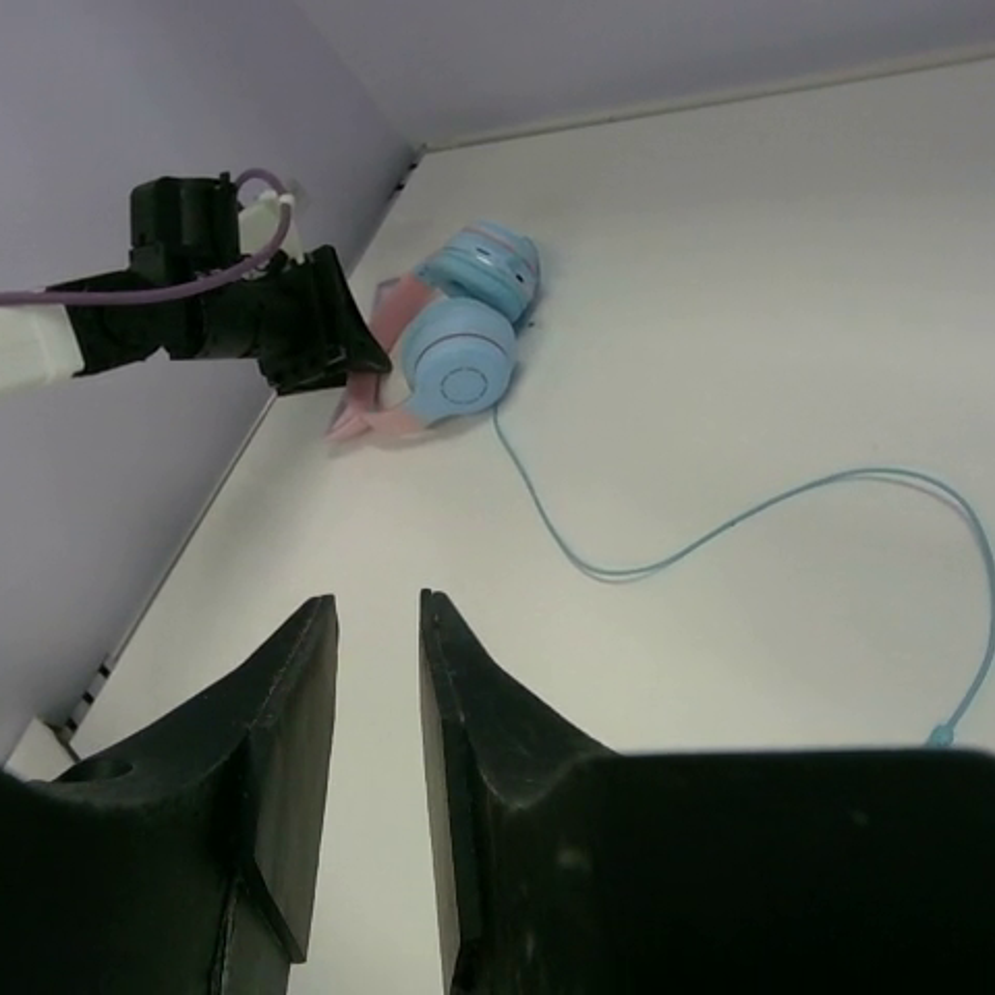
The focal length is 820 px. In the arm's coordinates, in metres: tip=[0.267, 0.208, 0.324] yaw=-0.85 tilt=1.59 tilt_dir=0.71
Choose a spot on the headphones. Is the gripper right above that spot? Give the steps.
Headphones: at (459, 309)
Spot straight below the gripper: (832, 934)
Gap right in the picture ≈ -0.094 m
Gap up in the picture ≈ 0.391 m
Picture right, in the arm's axes = (cos(yaw), sin(yaw)) = (cos(-0.85), sin(-0.85)) = (0.660, -0.751)
Picture up, in the arm's axes = (-sin(yaw), cos(yaw)) = (0.751, 0.660)
Move = gap right * picture right + gap up * picture up = -0.094 * (0.660, -0.751) + 0.391 * (0.751, 0.660) = (0.232, 0.329) m
New position = tip + move = (0.267, 0.208) + (0.232, 0.329) = (0.499, 0.537) m
Distance to move = sqrt(0.232^2 + 0.329^2) = 0.403 m
Lined up (within 0.02 m)? 0.403 >= 0.02, so no
